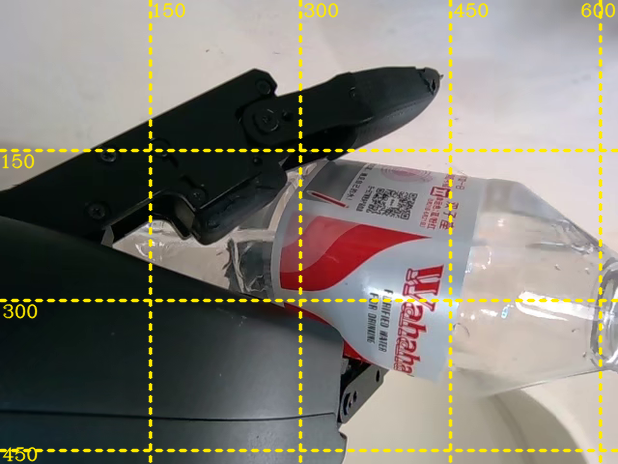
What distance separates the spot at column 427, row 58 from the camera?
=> 225mm
